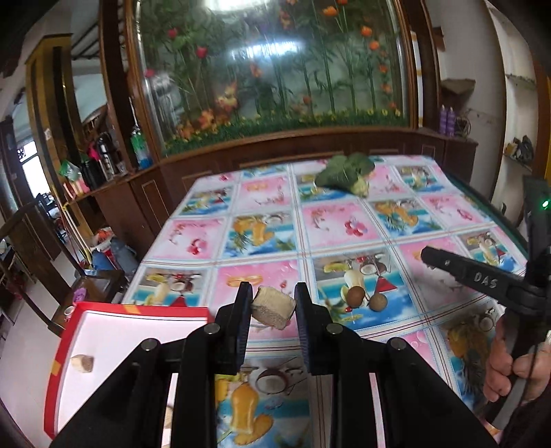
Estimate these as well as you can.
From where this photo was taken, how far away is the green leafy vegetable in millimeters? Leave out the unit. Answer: 439
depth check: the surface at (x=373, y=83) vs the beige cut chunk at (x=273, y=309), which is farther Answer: surface at (x=373, y=83)
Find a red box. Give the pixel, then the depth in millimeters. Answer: (x=138, y=309), 237 mm
